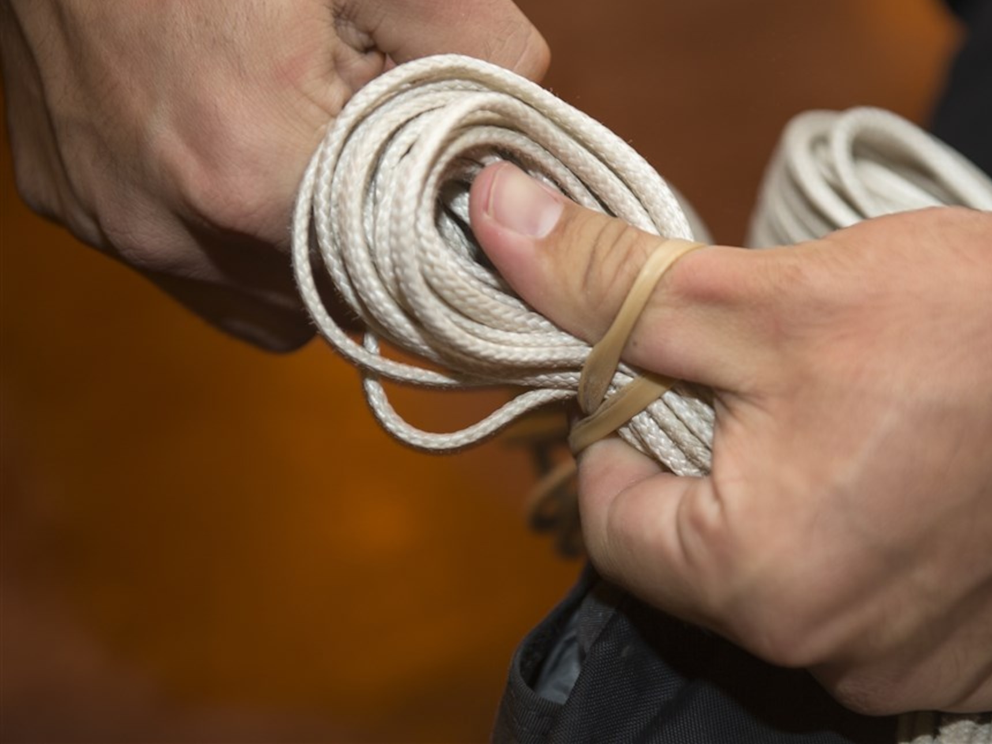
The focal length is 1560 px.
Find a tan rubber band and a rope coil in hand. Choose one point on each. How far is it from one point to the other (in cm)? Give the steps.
Tan rubber band: pixel (610, 356), depth ≈ 31.9 cm
Rope coil in hand: pixel (435, 252), depth ≈ 31.6 cm
Difference across the image ≈ 4.1 cm
Depth difference = 31.9 - 31.6 = 0.3 cm
Distance = √(difference across the image² + depth difference²) = √(4.1² + 0.3²) = 4.1 cm
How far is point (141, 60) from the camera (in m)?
0.36
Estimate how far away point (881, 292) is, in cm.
29.9
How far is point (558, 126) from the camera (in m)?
0.34
